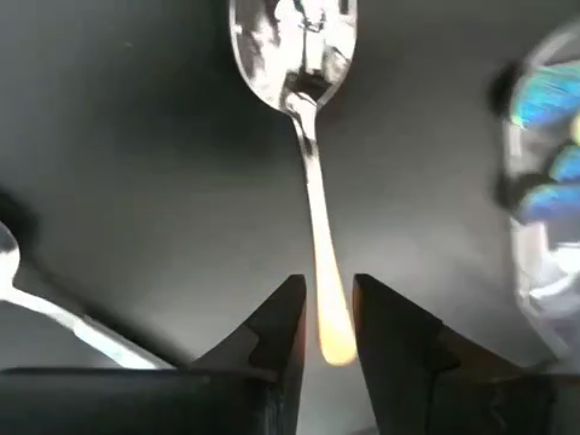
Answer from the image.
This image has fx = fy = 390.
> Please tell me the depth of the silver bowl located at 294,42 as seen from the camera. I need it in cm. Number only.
11.3
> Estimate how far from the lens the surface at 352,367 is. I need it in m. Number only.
0.194
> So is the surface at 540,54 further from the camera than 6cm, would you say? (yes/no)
yes
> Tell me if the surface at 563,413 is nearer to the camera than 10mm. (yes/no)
no
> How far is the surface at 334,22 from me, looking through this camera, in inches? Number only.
4.4
